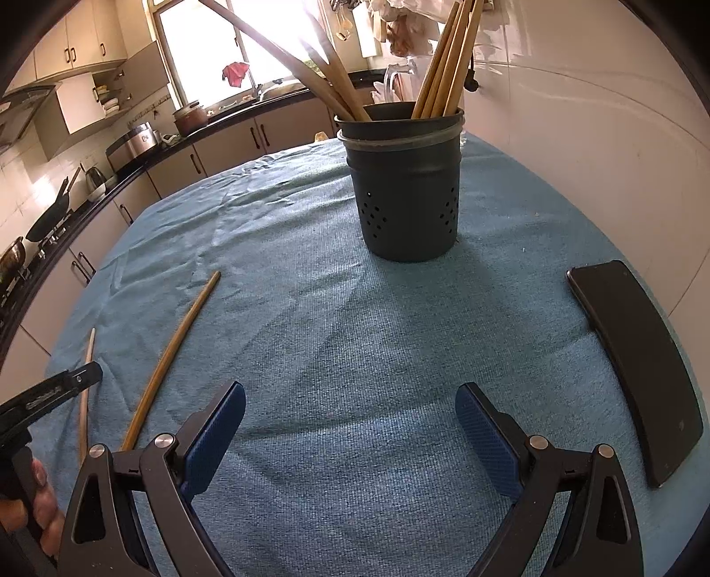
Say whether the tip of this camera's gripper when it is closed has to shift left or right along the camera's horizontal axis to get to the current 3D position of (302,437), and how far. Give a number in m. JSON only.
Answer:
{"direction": "left", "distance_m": 0.024}

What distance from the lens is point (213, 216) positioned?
312 mm

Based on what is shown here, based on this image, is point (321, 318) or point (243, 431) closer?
point (243, 431)

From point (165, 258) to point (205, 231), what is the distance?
0.197 ft

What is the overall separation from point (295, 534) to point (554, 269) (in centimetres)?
22.7

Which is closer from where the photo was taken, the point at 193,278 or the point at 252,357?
the point at 252,357

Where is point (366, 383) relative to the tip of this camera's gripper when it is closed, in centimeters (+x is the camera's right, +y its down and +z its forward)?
(0.7, 0.2, 0.6)

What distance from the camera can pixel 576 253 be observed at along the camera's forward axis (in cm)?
16.2

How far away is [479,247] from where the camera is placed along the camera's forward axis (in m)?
0.186

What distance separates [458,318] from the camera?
0.490 feet

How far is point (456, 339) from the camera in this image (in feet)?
0.462

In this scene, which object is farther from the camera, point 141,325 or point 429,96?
point 141,325

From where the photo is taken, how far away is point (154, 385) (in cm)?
15.1

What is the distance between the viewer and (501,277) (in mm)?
163

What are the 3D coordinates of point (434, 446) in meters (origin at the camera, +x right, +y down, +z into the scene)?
(0.038, 0.063, 0.107)

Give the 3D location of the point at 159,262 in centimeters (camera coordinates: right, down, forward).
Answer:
(-22.9, -5.4, 26.8)

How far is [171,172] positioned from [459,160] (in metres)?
1.635

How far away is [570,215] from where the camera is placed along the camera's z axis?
194mm

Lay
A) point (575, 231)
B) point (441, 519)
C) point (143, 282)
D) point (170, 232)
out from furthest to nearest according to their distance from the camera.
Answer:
point (170, 232)
point (143, 282)
point (575, 231)
point (441, 519)

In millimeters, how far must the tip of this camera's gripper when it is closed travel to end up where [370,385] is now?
11

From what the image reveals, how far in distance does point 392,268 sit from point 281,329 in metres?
0.085

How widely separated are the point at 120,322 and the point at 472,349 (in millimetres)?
319

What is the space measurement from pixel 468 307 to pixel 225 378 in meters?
0.153

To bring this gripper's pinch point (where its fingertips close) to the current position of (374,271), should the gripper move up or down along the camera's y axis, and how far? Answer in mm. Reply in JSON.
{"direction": "up", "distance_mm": 61}

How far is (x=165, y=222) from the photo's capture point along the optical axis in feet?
1.178

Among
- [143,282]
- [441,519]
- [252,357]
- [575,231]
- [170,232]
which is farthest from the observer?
[170,232]

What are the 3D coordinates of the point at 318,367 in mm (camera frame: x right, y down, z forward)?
(-17, 33, 146)
